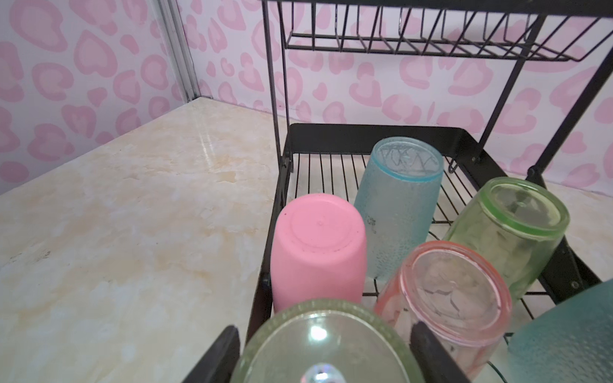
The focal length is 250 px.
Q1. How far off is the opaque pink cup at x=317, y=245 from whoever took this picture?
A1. Its depth is about 15.0 centimetres.

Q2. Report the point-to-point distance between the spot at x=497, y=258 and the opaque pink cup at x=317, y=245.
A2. About 15.7 centimetres.

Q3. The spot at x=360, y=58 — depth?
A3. It's 47.1 centimetres away.

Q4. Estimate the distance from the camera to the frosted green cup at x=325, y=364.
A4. Estimated at 7.0 centimetres.

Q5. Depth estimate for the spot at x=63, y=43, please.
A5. Close to 47.1 centimetres.

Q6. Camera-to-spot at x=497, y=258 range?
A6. Around 19.4 centimetres.

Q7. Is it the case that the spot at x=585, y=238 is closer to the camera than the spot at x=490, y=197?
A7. nope

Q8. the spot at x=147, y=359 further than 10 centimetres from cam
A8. yep

